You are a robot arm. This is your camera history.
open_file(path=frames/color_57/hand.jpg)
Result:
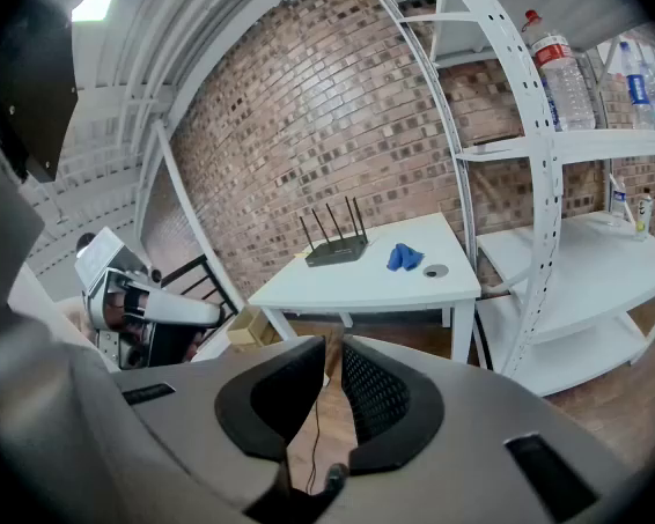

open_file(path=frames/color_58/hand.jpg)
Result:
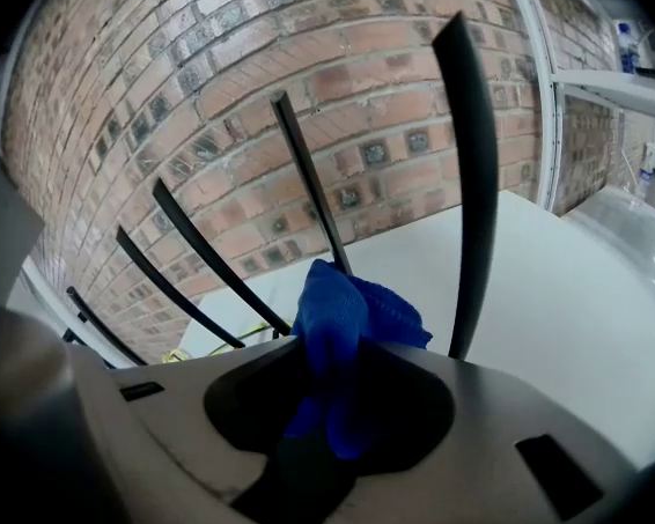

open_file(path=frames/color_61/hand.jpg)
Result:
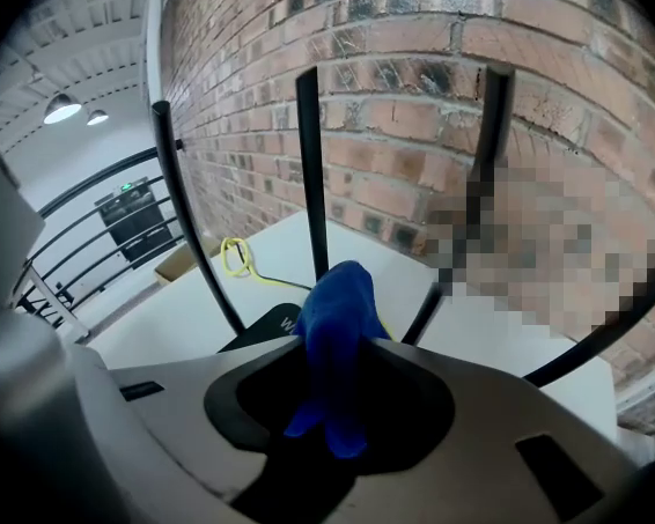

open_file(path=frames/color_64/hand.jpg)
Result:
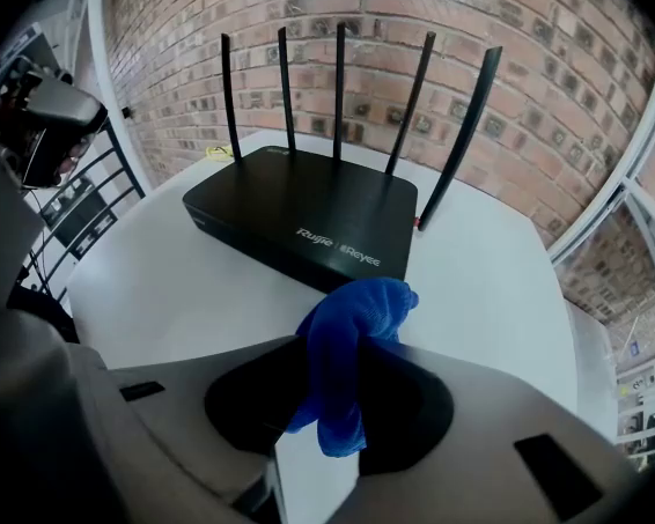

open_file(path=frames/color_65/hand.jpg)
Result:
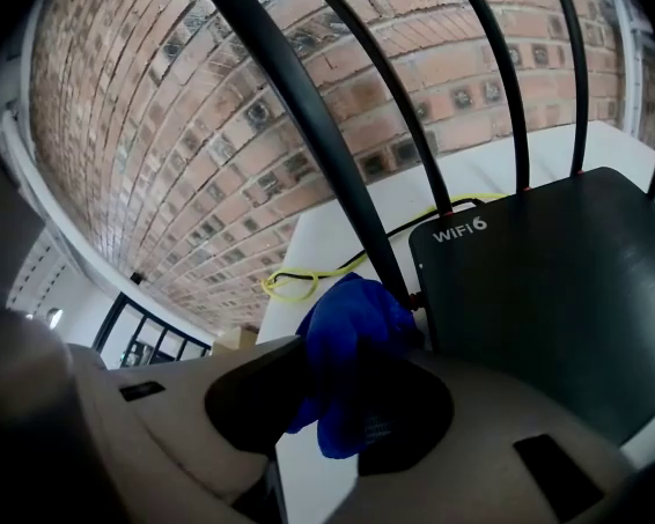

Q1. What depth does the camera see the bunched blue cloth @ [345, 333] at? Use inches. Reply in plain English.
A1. Measured from the camera, the bunched blue cloth @ [345, 333] is 3.6 inches away.

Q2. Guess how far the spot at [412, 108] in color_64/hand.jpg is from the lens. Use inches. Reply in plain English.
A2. The spot at [412, 108] in color_64/hand.jpg lies at roughly 5.9 inches from the camera.

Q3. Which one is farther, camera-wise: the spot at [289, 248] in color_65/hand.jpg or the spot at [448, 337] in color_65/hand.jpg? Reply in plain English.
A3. Between the spot at [289, 248] in color_65/hand.jpg and the spot at [448, 337] in color_65/hand.jpg, the one lying at greater depth is the spot at [289, 248] in color_65/hand.jpg.

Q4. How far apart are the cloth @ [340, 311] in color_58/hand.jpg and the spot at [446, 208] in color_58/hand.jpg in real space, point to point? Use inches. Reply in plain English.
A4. Between the cloth @ [340, 311] in color_58/hand.jpg and the spot at [446, 208] in color_58/hand.jpg, the distance is 14.1 inches.

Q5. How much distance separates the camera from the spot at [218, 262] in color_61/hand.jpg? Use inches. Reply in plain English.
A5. The spot at [218, 262] in color_61/hand.jpg has a depth from the camera of 11.5 inches.

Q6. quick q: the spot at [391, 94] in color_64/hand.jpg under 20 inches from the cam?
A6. yes

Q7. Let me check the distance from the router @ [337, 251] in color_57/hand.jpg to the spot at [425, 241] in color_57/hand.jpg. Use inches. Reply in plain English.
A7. The spot at [425, 241] in color_57/hand.jpg lies at a distance from the router @ [337, 251] in color_57/hand.jpg of about 13.7 inches.

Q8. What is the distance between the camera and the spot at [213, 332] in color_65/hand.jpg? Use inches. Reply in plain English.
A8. Relative to the camera, the spot at [213, 332] in color_65/hand.jpg sits at a depth of 51.6 inches.

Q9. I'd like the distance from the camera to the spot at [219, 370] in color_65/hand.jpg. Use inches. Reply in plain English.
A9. As far as I can tell, the spot at [219, 370] in color_65/hand.jpg is 2.2 inches from the camera.

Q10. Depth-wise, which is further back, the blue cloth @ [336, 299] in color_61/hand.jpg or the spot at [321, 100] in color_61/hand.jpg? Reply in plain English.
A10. Out of the blue cloth @ [336, 299] in color_61/hand.jpg and the spot at [321, 100] in color_61/hand.jpg, the one further from the camera is the spot at [321, 100] in color_61/hand.jpg.

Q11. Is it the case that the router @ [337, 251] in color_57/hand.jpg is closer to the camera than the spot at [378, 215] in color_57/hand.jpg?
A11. yes

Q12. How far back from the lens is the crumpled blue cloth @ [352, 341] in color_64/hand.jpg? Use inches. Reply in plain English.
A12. The crumpled blue cloth @ [352, 341] in color_64/hand.jpg has a depth from the camera of 3.7 inches.

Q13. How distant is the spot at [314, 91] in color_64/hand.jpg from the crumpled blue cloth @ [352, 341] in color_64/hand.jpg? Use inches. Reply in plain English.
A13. The crumpled blue cloth @ [352, 341] in color_64/hand.jpg and the spot at [314, 91] in color_64/hand.jpg are 20.3 inches apart.

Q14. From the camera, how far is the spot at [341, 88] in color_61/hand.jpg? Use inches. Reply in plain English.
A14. In camera coordinates, the spot at [341, 88] in color_61/hand.jpg has a depth of 8.1 inches.

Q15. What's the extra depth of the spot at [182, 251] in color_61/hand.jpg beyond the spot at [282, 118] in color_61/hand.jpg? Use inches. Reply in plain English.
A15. Behind the spot at [282, 118] in color_61/hand.jpg, at a greater camera distance, sits the spot at [182, 251] in color_61/hand.jpg, by 31.0 inches.

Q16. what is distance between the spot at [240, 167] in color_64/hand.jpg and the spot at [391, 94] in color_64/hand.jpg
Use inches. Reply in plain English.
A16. The distance separating the spot at [240, 167] in color_64/hand.jpg and the spot at [391, 94] in color_64/hand.jpg is roughly 13.8 inches.

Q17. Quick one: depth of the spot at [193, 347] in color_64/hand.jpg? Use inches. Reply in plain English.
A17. The picture puts the spot at [193, 347] in color_64/hand.jpg at a depth of 5.1 inches.

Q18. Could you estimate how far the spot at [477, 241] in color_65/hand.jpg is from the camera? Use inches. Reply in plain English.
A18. The estimated depth of the spot at [477, 241] in color_65/hand.jpg from the camera is 3.8 inches.

